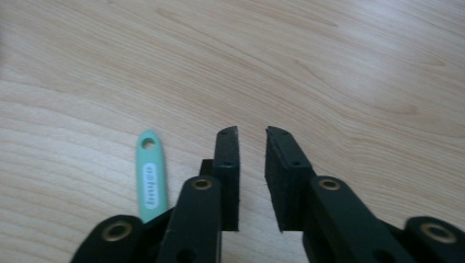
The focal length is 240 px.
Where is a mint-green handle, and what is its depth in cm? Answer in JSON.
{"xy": [152, 194], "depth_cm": 12.6}
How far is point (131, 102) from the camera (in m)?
0.151
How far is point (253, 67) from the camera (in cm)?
17.6
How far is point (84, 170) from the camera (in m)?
0.131
